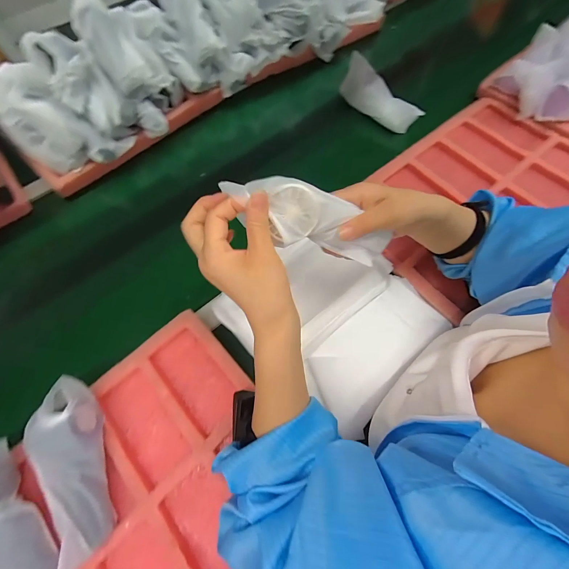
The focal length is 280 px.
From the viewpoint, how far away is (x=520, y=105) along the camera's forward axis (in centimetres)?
58.0

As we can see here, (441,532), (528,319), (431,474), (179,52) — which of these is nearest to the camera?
(441,532)

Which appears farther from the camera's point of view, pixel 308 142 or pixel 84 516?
pixel 308 142

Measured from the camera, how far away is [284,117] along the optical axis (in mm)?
747

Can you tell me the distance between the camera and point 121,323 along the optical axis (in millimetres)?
510

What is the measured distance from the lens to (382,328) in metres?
0.444

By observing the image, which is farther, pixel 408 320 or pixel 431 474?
pixel 408 320

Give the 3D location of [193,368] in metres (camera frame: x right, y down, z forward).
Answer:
(-0.130, 0.120, 0.406)

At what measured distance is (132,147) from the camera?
1.863 ft

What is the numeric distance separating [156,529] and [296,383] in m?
0.246

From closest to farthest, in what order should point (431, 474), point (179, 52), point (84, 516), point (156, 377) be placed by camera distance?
point (431, 474) → point (84, 516) → point (156, 377) → point (179, 52)

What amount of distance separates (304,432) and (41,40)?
2.425 ft

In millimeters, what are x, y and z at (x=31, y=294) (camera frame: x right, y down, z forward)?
(-427, 17, 479)

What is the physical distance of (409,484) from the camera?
0.168 metres

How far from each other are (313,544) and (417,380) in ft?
0.596

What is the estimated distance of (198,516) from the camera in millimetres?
338

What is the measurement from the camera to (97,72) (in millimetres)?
533

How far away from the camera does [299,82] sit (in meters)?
0.735

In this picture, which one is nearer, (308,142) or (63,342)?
(63,342)

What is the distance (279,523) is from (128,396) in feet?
0.853

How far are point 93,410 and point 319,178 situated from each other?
2.414 feet

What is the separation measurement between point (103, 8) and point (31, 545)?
32.23 inches

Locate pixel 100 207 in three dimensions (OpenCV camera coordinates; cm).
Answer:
(-37.6, -15.8, 58.1)
